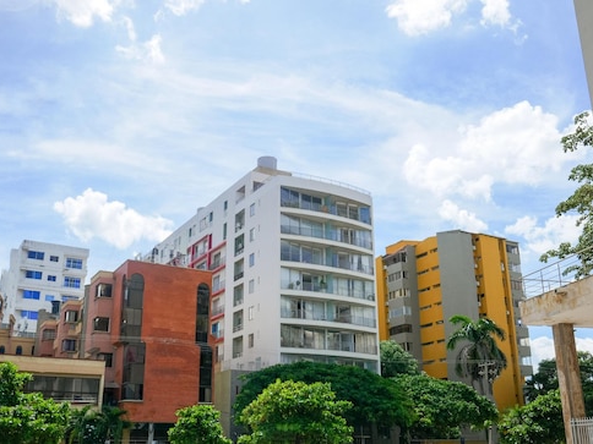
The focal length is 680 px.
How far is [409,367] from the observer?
222 ft

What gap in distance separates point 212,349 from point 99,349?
8.79m

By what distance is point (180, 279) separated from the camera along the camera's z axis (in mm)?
55757

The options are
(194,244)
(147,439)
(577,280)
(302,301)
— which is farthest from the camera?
(194,244)

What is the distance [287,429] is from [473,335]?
33507mm

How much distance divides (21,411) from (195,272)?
31925mm

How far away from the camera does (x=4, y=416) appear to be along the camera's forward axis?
24670 millimetres

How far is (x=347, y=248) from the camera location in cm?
6522

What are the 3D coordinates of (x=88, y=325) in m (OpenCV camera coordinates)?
(-17.12, 8.59, 56.22)

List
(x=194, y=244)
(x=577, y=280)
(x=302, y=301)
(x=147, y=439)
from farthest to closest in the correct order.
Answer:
1. (x=194, y=244)
2. (x=302, y=301)
3. (x=147, y=439)
4. (x=577, y=280)

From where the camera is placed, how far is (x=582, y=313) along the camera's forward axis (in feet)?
68.7

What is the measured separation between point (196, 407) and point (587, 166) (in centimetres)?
2434

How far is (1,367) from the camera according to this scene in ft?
84.6

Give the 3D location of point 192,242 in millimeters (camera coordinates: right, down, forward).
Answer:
(-12155, 2449, 79964)

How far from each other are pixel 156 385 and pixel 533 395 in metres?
41.7

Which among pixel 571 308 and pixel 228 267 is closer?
pixel 571 308

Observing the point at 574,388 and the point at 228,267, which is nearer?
the point at 574,388

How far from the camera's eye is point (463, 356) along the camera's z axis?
6386cm

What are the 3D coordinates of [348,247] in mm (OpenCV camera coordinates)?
(4981, 2466, 65091)

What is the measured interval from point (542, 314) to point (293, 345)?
40.0 meters

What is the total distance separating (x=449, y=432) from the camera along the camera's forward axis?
55.5m

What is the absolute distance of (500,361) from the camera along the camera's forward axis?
205ft

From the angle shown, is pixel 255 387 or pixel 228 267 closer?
pixel 255 387
